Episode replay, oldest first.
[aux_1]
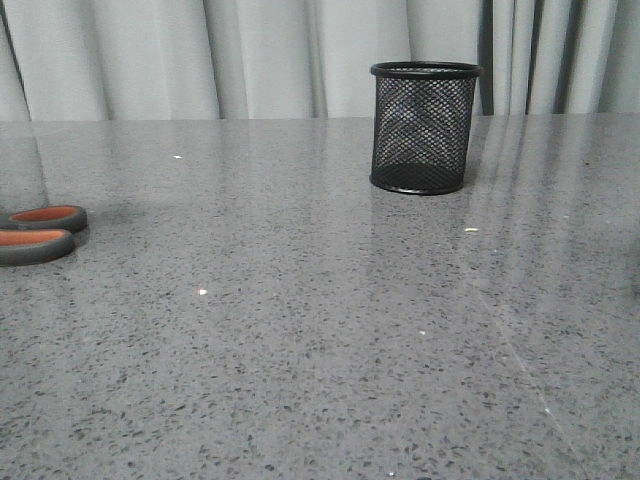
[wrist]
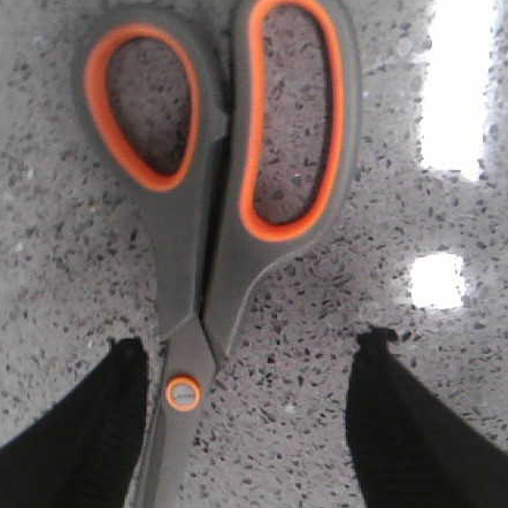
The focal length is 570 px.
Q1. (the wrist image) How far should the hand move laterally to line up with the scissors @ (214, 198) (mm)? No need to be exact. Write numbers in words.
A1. Nine millimetres left

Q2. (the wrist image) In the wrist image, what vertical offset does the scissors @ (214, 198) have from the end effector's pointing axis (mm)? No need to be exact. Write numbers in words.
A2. Twenty-two millimetres up

